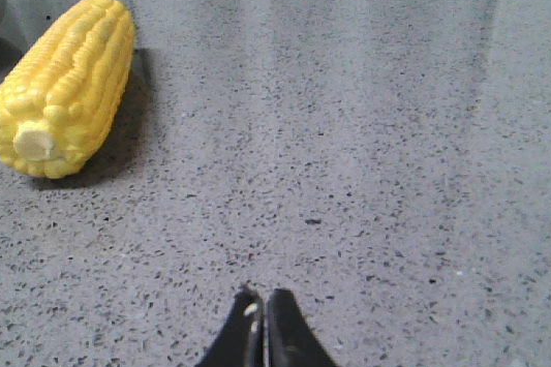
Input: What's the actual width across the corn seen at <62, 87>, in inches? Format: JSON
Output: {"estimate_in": 2.0}
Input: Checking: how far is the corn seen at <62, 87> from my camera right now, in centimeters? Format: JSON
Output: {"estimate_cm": 21.0}
